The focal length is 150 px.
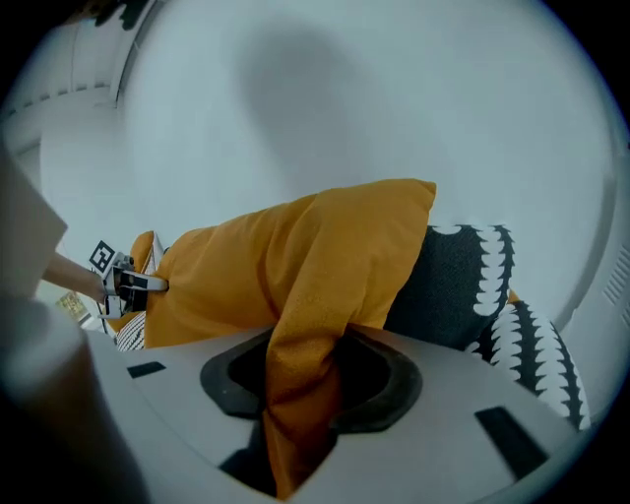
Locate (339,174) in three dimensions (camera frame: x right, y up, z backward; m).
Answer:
(0.044, 0.129, -0.243)

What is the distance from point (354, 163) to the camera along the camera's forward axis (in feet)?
0.75

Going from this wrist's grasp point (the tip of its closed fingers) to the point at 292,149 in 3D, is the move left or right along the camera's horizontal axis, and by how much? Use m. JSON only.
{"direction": "left", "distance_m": 0.032}

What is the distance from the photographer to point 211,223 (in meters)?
0.44

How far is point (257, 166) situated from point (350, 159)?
0.19 meters

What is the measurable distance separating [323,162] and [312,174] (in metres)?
0.03

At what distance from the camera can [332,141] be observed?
219 mm

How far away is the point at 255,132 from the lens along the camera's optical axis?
0.811 feet

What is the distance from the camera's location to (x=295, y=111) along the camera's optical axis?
205mm

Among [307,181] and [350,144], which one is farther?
[307,181]

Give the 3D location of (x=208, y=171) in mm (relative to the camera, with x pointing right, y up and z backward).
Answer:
(-300, 217, -342)

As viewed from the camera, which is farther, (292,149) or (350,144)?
(292,149)

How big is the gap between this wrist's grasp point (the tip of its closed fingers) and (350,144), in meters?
0.26

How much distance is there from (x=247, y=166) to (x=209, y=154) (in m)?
0.16

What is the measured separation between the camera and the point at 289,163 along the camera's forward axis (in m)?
0.26

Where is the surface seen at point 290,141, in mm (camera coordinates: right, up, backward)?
(-42, 195, -235)

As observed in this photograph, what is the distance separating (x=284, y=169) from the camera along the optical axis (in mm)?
265

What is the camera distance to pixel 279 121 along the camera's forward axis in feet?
0.73

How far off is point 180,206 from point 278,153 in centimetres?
53.7

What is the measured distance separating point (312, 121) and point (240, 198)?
24.0cm

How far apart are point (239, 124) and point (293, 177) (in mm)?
185

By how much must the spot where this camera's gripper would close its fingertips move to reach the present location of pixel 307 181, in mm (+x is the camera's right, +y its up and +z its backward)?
(-5, 176, -155)

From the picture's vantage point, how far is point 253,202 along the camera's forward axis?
330mm
